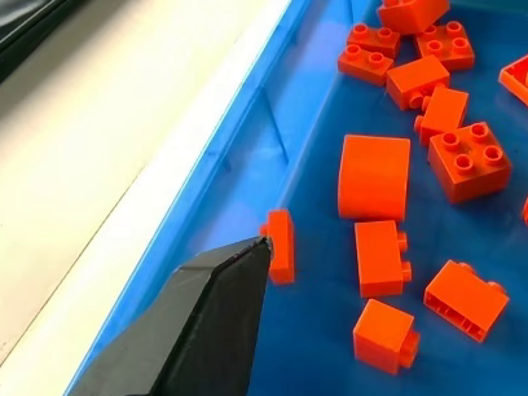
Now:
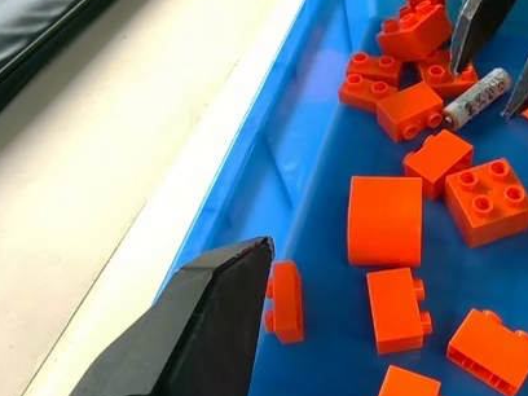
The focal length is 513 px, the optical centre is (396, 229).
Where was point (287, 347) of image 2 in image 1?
[279, 288]
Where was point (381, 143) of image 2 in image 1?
[375, 107]
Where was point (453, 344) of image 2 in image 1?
[430, 290]
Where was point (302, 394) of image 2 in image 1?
[289, 328]
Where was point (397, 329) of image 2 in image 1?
[380, 274]
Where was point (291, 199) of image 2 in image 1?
[288, 154]
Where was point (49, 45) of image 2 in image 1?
[68, 4]
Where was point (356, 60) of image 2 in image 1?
[356, 31]
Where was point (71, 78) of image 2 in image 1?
[87, 37]
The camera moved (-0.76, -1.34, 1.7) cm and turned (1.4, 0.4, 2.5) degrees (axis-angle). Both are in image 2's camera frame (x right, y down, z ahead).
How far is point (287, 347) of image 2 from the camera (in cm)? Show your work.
Match in image 1: (279, 288)
Lens distortion: small
Without the rotation = (279, 288) rotated by (-1.4, -0.4, -2.5) degrees = (278, 306)
Shift in y = 306 - 347 = -41 px
Pixels from centre = 306 - 229 = 77 px
Depth = (focal length · move down - pixels from centre · move ahead) / shift = (513 · (-1.34) - 77 · 1.7) / (-41) = (-687.42 - 130.9) / (-41) = -818.32 / (-41) = 20.0 cm
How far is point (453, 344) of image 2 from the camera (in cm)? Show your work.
Match in image 1: (430, 290)
Lens distortion: small
Without the rotation = (430, 290) rotated by (-1.4, -0.4, -2.5) degrees = (429, 301)
Shift in y = 301 - 344 = -43 px
Pixels from centre = 301 - 229 = 72 px
Depth = (focal length · move down - pixels from centre · move ahead) / shift = (513 · (-1.34) - 72 · 1.7) / (-43) = (-687.42 - 122.4) / (-43) = -809.82 / (-43) = 18.8 cm
